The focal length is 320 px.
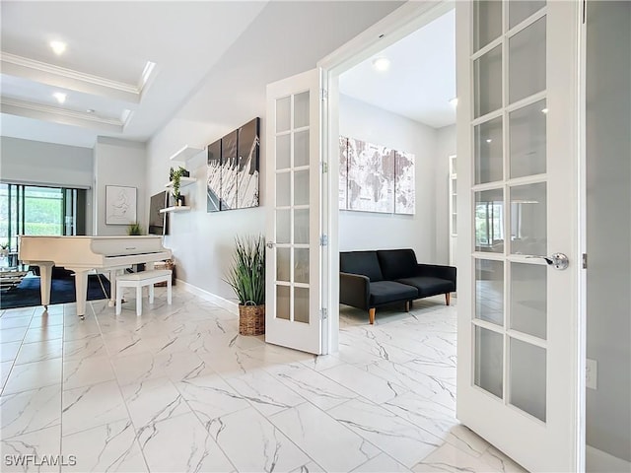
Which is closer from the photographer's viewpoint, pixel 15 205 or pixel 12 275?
pixel 12 275

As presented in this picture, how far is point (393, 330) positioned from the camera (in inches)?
130

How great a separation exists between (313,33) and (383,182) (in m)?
2.62

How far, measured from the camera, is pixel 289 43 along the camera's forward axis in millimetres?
2926

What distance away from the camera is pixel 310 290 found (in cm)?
259

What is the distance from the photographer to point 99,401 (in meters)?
1.82

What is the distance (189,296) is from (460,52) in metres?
4.54

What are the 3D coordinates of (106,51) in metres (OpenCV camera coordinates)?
(-2.65, -2.35, 4.09)

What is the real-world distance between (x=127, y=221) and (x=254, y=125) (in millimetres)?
5466

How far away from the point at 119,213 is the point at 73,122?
199 cm

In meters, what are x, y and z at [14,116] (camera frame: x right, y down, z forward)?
(-5.27, -2.10, 5.62)

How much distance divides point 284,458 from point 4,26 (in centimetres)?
519

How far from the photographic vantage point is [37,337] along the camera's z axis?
9.56 ft

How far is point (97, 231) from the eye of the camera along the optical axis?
700 cm

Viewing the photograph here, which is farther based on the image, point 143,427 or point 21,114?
point 21,114

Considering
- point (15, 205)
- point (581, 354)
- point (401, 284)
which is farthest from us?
point (15, 205)

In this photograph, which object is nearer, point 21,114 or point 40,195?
point 21,114

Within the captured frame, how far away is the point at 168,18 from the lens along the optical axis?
3334mm

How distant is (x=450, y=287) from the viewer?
4.29 m

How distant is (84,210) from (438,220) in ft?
26.7

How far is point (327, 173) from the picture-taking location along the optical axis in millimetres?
2545

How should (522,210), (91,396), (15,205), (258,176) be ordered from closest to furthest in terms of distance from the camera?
1. (522,210)
2. (91,396)
3. (258,176)
4. (15,205)

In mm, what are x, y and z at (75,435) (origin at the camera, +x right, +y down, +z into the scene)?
(-1132, 936, 1514)
